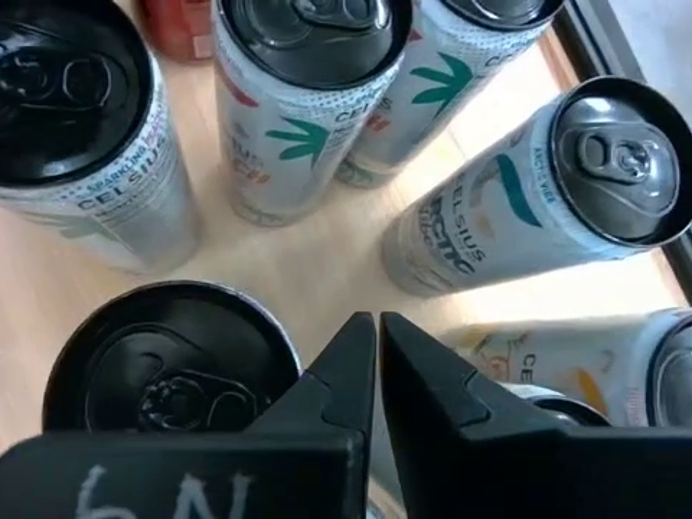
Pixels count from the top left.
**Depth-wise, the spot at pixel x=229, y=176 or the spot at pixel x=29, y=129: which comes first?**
spot at pixel x=29, y=129

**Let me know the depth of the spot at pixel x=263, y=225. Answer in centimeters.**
26.7

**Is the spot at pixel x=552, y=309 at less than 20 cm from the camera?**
nope

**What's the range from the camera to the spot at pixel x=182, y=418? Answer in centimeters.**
10.0

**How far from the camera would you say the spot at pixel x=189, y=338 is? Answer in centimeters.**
10.3

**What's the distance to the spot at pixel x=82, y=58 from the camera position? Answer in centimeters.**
10.9

